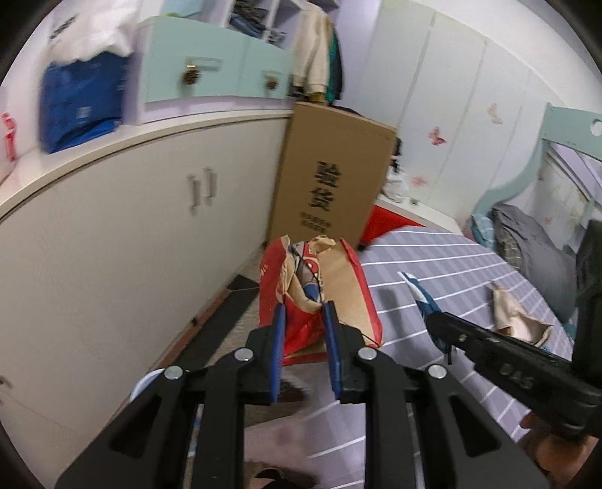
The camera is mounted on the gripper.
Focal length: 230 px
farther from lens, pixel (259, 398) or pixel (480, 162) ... pixel (480, 162)
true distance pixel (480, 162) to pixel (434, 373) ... 173.8 cm
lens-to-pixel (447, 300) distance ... 24.3 cm
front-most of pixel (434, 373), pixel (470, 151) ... pixel (434, 373)
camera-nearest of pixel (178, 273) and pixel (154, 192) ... pixel (154, 192)
